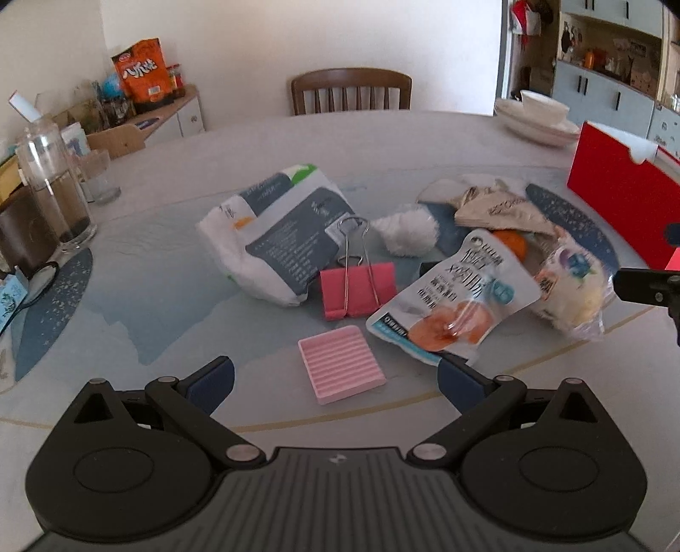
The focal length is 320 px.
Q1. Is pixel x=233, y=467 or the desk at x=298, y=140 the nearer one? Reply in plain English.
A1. From the camera's viewpoint, the closer of pixel x=233, y=467 and the desk at x=298, y=140 is pixel x=233, y=467.

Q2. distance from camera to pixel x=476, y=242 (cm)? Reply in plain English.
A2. The photo places pixel x=476, y=242 at a depth of 21.3 centimeters.

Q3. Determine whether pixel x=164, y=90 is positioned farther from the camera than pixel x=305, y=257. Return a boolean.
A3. true

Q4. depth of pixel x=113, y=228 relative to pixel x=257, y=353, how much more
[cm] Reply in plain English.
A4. The depth offset of pixel x=113, y=228 relative to pixel x=257, y=353 is 13.2 centimeters.

